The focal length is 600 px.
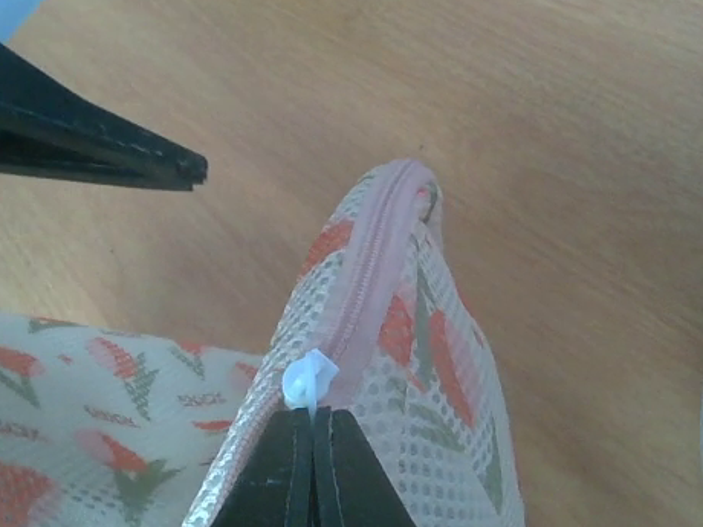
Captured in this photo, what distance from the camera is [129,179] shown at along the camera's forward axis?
0.506ft

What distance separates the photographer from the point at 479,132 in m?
0.330

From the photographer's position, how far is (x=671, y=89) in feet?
0.983

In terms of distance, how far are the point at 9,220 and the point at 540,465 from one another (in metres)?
0.408

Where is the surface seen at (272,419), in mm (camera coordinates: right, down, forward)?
(-12, 23, 88)

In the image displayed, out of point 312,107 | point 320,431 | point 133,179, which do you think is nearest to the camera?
point 320,431

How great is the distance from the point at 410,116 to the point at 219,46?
166 mm

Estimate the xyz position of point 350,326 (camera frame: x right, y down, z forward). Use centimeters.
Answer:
(0.0, 1.2, 11.8)

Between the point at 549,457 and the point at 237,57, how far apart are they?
31.7cm

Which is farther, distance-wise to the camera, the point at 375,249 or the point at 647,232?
the point at 647,232

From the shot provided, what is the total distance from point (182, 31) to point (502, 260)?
302mm

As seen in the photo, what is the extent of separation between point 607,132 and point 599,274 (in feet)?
0.242

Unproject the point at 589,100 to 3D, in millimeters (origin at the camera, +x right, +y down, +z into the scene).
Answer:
(122, -84, 313)

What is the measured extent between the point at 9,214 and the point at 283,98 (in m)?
0.243

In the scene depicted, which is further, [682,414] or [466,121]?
[466,121]

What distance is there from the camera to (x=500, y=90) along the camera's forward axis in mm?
333

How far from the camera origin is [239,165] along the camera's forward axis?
0.383m

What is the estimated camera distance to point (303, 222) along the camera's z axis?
35.3 centimetres

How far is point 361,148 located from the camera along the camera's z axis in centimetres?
35.4

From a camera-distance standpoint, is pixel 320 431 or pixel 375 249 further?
pixel 375 249

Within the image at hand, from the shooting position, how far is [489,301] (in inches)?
11.89

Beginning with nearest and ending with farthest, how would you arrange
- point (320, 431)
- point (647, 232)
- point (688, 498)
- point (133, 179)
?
point (320, 431) < point (133, 179) < point (688, 498) < point (647, 232)

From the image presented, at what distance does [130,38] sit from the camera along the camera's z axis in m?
0.462
